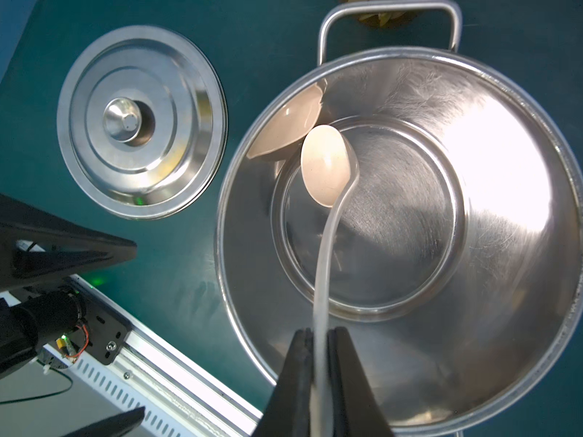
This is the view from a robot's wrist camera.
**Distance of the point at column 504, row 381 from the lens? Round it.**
17 cm.

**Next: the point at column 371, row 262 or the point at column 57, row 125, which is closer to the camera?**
The point at column 371, row 262.

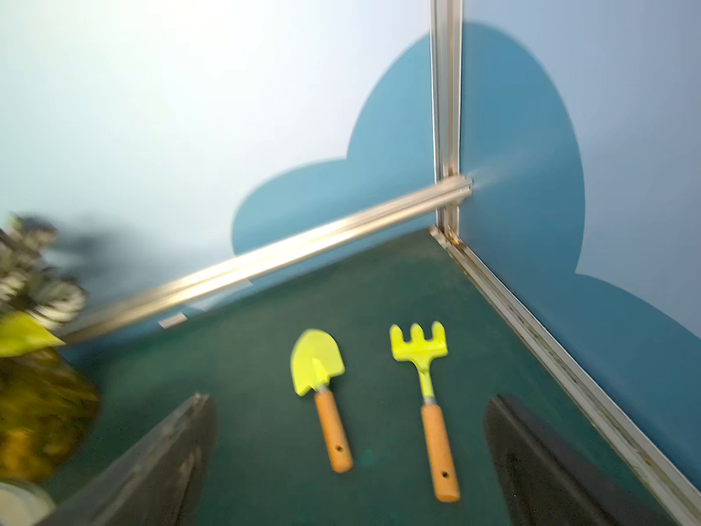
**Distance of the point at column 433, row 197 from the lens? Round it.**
52 cm.

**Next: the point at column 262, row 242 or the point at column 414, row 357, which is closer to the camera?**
The point at column 414, row 357.

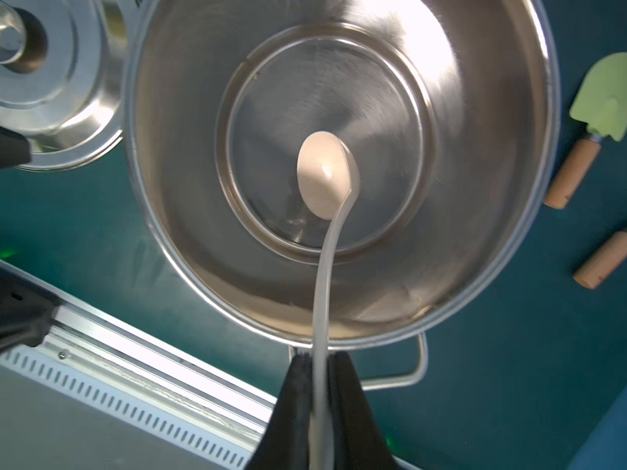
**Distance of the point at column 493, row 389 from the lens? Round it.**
40 cm.

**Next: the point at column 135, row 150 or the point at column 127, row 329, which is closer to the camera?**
The point at column 135, row 150.

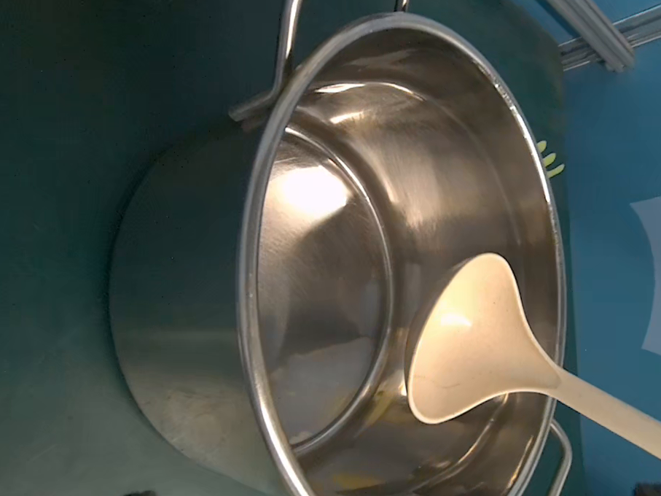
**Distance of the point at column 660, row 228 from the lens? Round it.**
66 cm.

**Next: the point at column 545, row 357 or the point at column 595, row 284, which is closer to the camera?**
The point at column 545, row 357.

